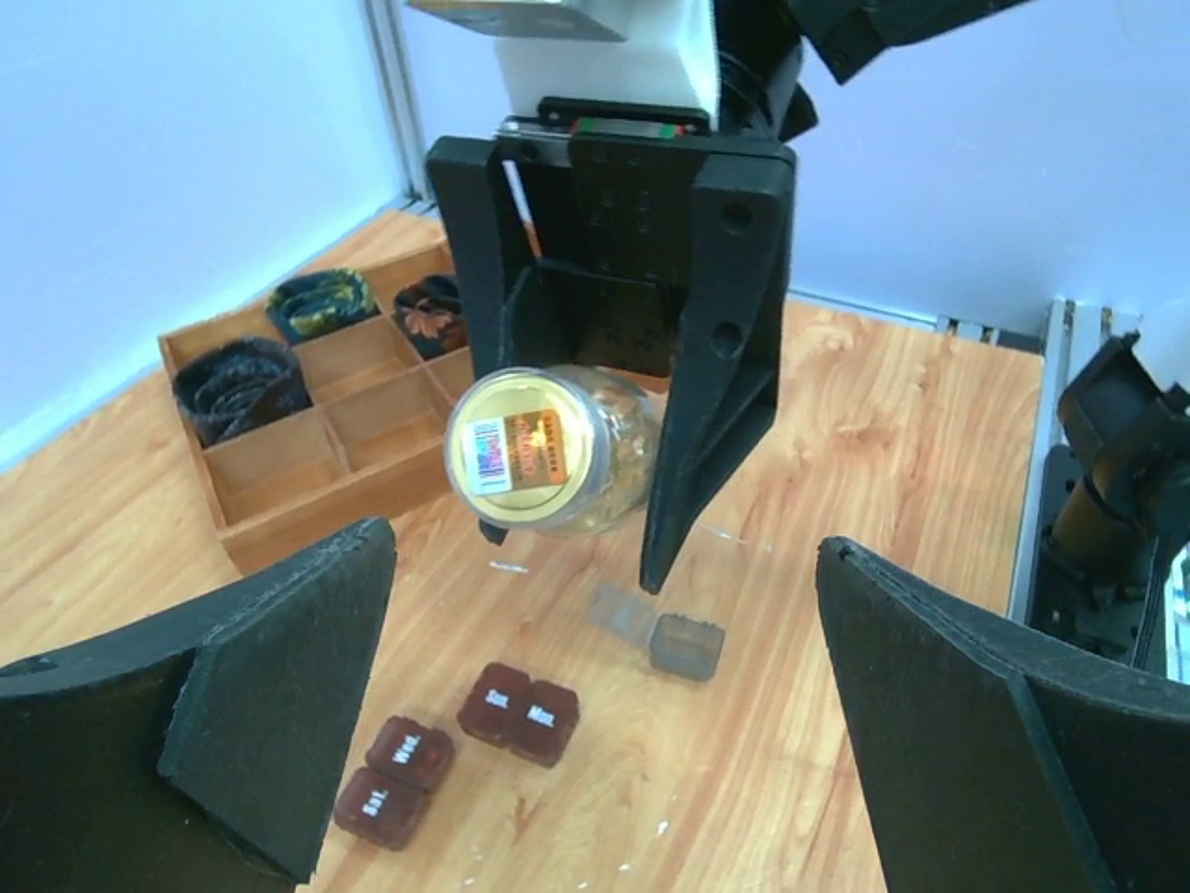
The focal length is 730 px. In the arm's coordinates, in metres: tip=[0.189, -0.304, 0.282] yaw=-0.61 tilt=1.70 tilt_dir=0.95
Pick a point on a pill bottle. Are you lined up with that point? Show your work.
Pill bottle: pixel (551, 447)
Going straight down, the gripper lands: below the picture
Offset right in the picture ≈ -0.013 m
Offset up in the picture ≈ 0.033 m
Picture right, in the arm's axes = (cos(yaw), sin(yaw)) = (cos(-0.61), sin(-0.61)) = (0.820, -0.573)
Picture up, in the arm's axes = (-sin(yaw), cos(yaw)) = (0.573, 0.820)
Move = offset right × picture right + offset up × picture up = -0.013 × (0.820, -0.573) + 0.033 × (0.573, 0.820) = (0.008, 0.035) m
Target = tip + move = (0.189, -0.304) + (0.008, 0.035) = (0.197, -0.269) m
Length of the move = √(0.008² + 0.035²) = 0.036 m
Lined up (within 0.02 m)? 0.036 ≥ 0.02, so no
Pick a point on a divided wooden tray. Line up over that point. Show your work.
Divided wooden tray: pixel (378, 399)
Going straight down, the gripper lands: below the picture
Offset right in the picture ≈ -0.194 m
Offset up in the picture ≈ 0.333 m
Picture right, in the arm's axes = (cos(yaw), sin(yaw)) = (cos(-0.61), sin(-0.61)) = (0.820, -0.573)
Picture up, in the arm's axes = (-sin(yaw), cos(yaw)) = (0.573, 0.820)
Move = offset right × picture right + offset up × picture up = -0.194 × (0.820, -0.573) + 0.333 × (0.573, 0.820) = (0.032, 0.384) m
Target = tip + move = (0.189, -0.304) + (0.032, 0.384) = (0.221, 0.080) m
Length of the move = √(0.032² + 0.384²) = 0.385 m
Lined up to begin with (within 0.02 m)? 0.385 ≥ 0.02, so no
